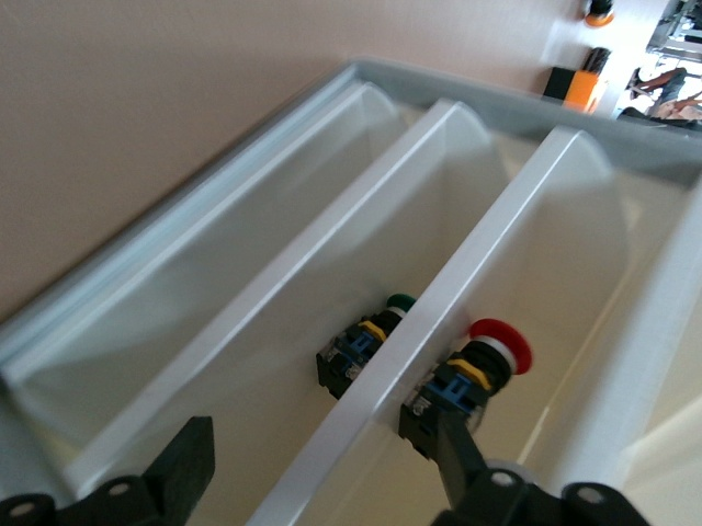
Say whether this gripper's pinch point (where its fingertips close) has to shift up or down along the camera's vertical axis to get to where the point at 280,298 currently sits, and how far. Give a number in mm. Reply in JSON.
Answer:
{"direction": "up", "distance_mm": 48}

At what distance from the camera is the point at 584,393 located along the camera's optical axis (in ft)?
0.528

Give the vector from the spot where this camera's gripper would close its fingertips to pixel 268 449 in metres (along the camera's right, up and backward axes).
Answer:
(-0.041, -0.047, -0.088)

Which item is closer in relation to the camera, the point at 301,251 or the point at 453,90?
the point at 301,251

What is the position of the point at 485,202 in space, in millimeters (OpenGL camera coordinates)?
(83, 42, -270)

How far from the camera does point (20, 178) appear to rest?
6.68 inches

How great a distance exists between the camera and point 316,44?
0.838 feet

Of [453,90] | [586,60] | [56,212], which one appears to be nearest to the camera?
[56,212]

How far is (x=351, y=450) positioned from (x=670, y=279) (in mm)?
148

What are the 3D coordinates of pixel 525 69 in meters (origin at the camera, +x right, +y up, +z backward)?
(0.217, 0.251, -0.534)

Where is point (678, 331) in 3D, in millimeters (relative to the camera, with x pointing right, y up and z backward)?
(125, -25, -163)

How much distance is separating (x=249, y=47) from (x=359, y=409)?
18.9 cm

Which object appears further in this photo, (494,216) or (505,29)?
(505,29)

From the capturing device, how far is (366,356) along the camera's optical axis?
0.246 m

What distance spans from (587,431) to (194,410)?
0.153 m

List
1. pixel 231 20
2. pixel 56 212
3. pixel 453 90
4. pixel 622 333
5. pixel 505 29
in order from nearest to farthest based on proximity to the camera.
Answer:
pixel 622 333 → pixel 56 212 → pixel 231 20 → pixel 453 90 → pixel 505 29

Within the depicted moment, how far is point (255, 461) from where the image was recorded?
0.245m

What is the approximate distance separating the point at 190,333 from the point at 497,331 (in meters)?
0.168

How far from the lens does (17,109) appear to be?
0.522 feet

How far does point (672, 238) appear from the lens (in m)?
0.189

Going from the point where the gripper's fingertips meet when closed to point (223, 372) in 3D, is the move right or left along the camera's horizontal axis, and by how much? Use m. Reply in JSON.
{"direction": "left", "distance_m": 0.047}

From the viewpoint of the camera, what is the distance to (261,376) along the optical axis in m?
0.213

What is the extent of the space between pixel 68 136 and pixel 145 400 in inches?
4.49

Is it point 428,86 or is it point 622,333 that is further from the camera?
point 428,86

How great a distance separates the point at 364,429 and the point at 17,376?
16.2 cm

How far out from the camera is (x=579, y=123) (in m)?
0.222

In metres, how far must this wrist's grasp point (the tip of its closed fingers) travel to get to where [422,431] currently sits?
0.050
